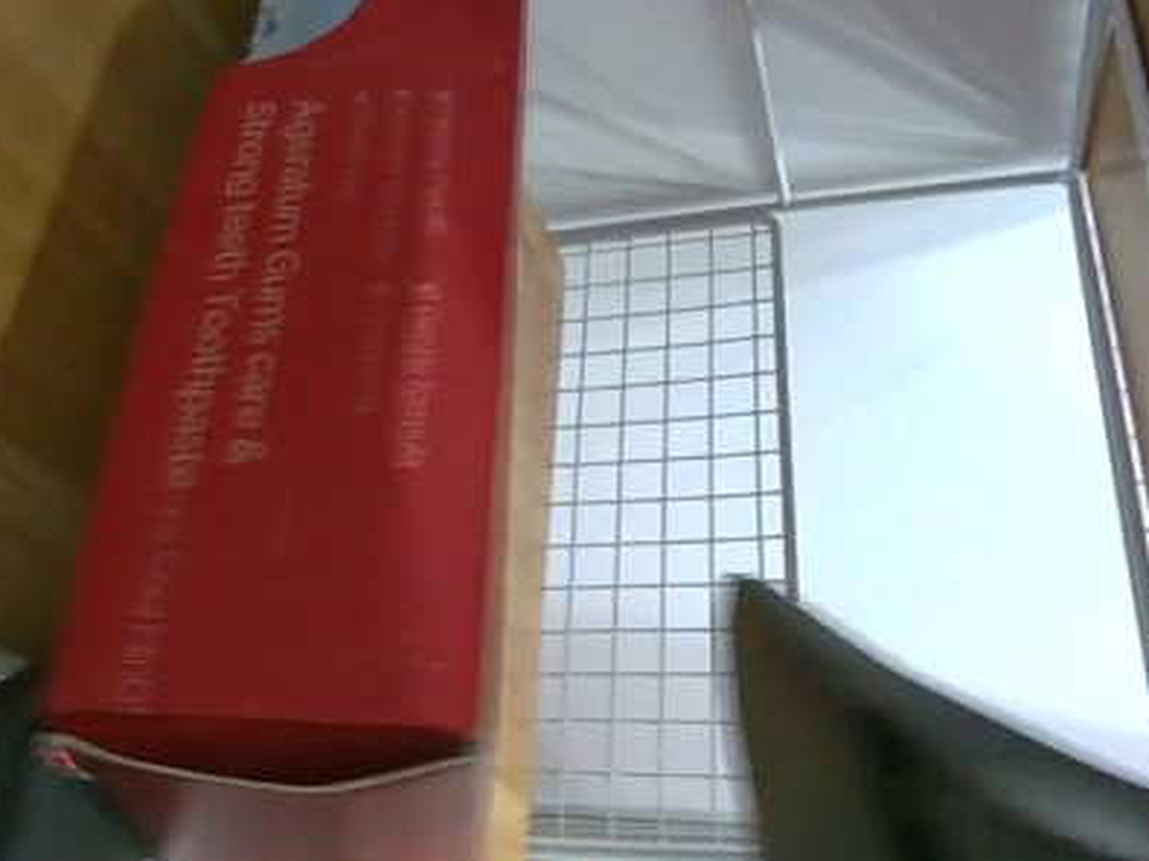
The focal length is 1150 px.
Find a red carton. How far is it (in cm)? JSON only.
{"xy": [277, 664], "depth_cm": 9.3}
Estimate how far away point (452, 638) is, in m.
0.09
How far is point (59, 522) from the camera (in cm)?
13.4
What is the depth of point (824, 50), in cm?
29.8
